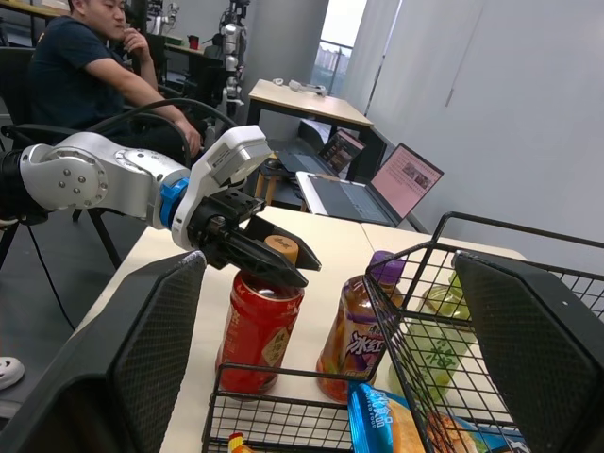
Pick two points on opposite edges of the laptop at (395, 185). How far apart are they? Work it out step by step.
True size ≈ 34.4 cm
Opposite edges: (326, 210), (440, 170)
Apparent size = √((440 - 326)² + (210 - 170)²) = 121 px
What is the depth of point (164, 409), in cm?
7.4
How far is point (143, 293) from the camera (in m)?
0.070
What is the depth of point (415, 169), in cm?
112.8
